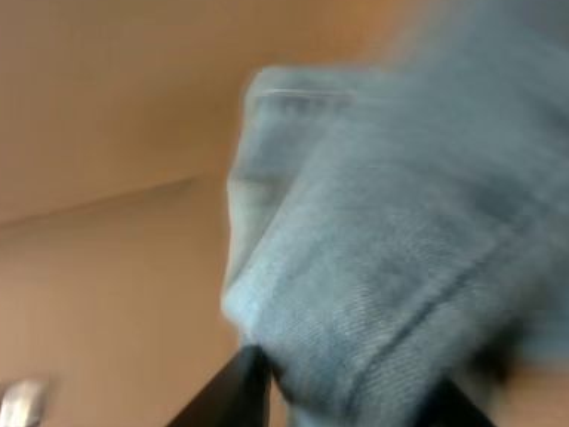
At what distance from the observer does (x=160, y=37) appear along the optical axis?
1.404 ft

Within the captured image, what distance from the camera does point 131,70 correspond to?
0.463 metres

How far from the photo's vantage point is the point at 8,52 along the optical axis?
395 mm

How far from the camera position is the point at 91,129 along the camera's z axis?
542mm

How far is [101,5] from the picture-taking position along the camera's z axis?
0.373 metres

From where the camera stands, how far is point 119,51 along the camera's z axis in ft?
1.412

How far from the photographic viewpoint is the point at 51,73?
0.436 m

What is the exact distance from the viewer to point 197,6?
0.402 m

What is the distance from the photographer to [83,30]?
395 millimetres

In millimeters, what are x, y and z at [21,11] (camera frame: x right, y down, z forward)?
(-186, -144, 353)
